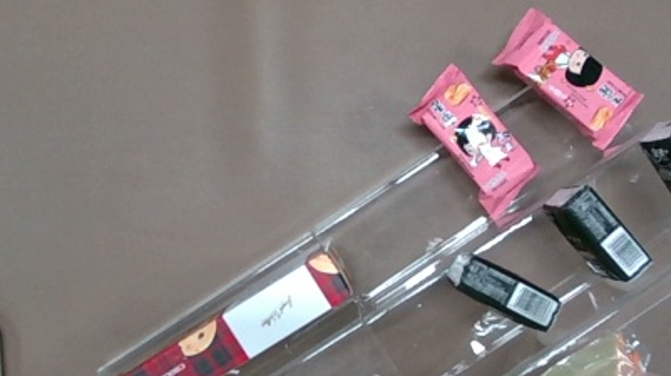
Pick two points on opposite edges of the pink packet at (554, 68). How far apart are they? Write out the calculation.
Physical span ≈ 12.1 cm
Edges: (512, 33), (623, 124)
Span in the image = √((623 − 512)² + (124 − 33)²) = 144 px
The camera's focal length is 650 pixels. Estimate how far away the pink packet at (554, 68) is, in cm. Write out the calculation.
Depth = focal length × physical span ÷ span in the image = 650 × 12.1 ÷ 144 = 54.6 cm
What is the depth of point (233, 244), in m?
0.598
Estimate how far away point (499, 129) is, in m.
0.533
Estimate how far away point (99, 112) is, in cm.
59.6
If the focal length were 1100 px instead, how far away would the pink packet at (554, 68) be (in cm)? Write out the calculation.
Depth = focal length × physical span ÷ span in the image = 1100 × 12.1 ÷ 144 = 92.4 cm
